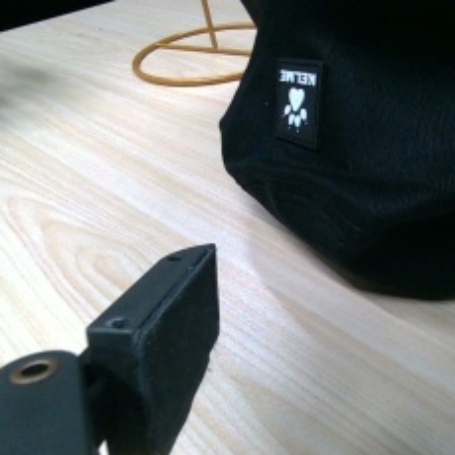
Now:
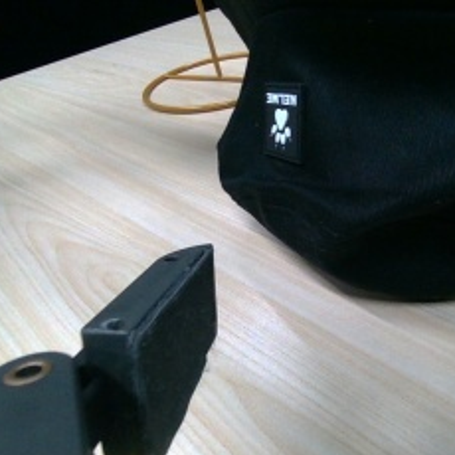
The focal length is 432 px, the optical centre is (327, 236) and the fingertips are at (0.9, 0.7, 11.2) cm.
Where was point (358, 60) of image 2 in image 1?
[387, 39]
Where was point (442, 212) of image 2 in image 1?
out of view
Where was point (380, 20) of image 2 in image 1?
out of view
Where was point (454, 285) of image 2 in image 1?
out of view
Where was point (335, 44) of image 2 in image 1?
[362, 20]
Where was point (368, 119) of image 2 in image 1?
[396, 105]
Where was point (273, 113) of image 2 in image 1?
[288, 92]
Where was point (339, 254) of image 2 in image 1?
[359, 249]
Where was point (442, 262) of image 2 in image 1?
out of view
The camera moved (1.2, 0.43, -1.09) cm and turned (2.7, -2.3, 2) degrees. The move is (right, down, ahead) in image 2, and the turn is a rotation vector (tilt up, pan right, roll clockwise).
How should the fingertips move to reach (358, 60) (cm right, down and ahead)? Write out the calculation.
Match in image 1: (387, 39)
Lens distortion: small
With the camera's turn undone = (387, 39) rotated by (-2.7, 2.3, -2) degrees = (397, 60)
Parallax in x = 397 - 358 = 39 px
Pixels from centre = 397 - 327 = 70 px
Depth = (focal length · move right - pixels from centre · move ahead) / parallax = (432 · 1.2 - 70 · (-1.09)) / 39 = (518.4 - (-76.3)) / 39 = 594.7 / 39 = 15.2 cm
Right of the camera = (x - centre x) · depth / focal length = (358 - 327) · 15.2 / 432 = 1.1 cm
Down from the camera = (y - centre y) · depth / focal length = (60 - 236) · 15.2 / 432 = -6.2 cm
From the fingertips = (right, down, depth) - fingertips = (1.1, -6.2, 15.2) - (0.9, 0.7, 11.2) = (0.2, -6.9, 4.0) cm
Would closing now pinch that exact spot? no
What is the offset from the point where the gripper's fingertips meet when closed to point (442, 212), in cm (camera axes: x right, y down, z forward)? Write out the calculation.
Match in image 1: out of view, so can't triangulate
Depth by eye ≈ 15.4 cm
Right of the camera = (x - centre x) · depth / focal length = (442 - 327) · 15.4 / 432 = 4.1 cm
Down from the camera = (y - centre y) · depth / focal length = (212 - 236) · 15.4 / 432 = -0.9 cm
From the fingertips = (right, down, depth) - fingertips = (4.1, -0.9, 15.4) - (0.9, 0.7, 11.2) = (3.2, -1.6, 4.2) cm
Would closing now pinch that exact spot? no
